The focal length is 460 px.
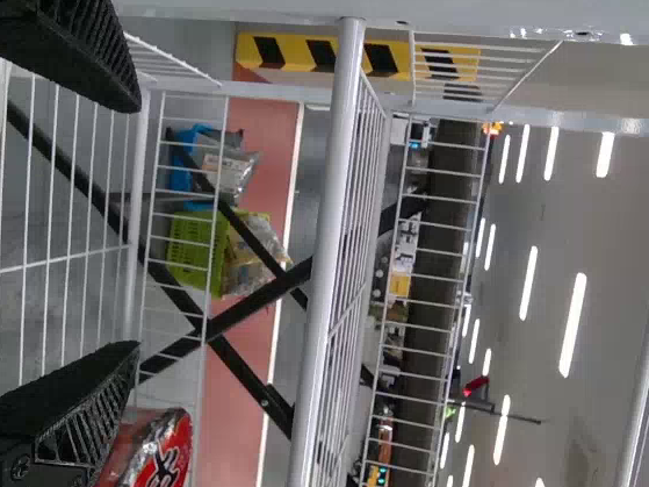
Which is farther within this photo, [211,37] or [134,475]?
[211,37]

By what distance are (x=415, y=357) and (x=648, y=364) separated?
215 mm

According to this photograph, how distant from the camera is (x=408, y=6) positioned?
193 millimetres

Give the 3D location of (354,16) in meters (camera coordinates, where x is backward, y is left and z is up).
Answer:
(-0.198, -0.013, 0.101)

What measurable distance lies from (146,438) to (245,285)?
0.82m

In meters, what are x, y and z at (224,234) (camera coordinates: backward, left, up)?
(-1.234, 0.270, 0.026)

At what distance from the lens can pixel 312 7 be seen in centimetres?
20.0

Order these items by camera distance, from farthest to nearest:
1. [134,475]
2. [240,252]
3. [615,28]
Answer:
1. [240,252]
2. [134,475]
3. [615,28]

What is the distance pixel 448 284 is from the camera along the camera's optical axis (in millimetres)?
460

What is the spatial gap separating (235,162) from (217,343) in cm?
73.7

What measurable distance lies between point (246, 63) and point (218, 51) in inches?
4.30

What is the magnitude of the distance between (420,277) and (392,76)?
43.99 inches

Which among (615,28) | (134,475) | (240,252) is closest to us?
(615,28)

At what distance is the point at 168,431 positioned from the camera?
0.45m

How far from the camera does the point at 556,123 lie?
0.42 meters

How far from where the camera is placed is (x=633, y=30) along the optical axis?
0.586 feet

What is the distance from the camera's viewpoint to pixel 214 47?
1.41 metres

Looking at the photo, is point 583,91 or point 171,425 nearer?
point 171,425

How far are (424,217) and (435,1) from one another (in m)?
0.29

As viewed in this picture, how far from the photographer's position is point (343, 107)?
0.20 m

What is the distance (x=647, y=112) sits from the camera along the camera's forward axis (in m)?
1.51

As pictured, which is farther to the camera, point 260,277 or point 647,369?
point 260,277

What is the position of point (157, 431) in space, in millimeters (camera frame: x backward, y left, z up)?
(-423, 154, -173)
